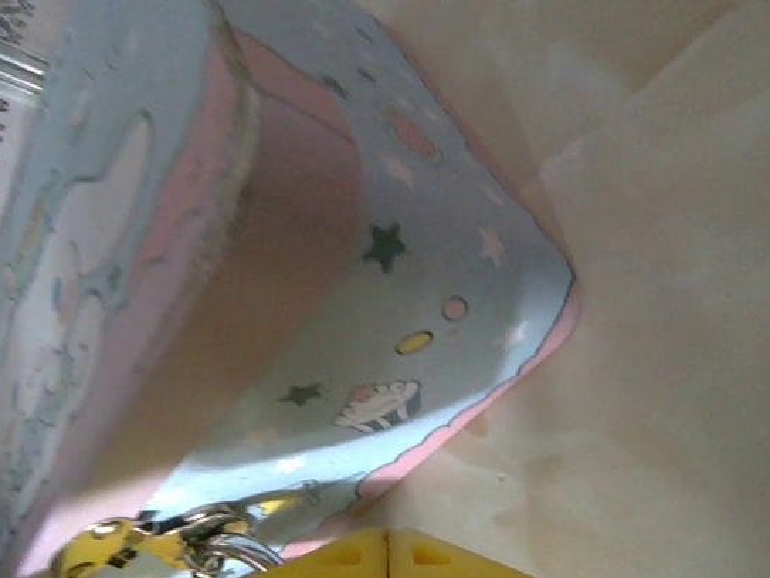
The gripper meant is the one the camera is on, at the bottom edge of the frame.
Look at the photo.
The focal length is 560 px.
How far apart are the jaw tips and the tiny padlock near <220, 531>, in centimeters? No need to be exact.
4cm
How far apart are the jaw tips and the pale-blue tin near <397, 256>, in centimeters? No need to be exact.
5cm
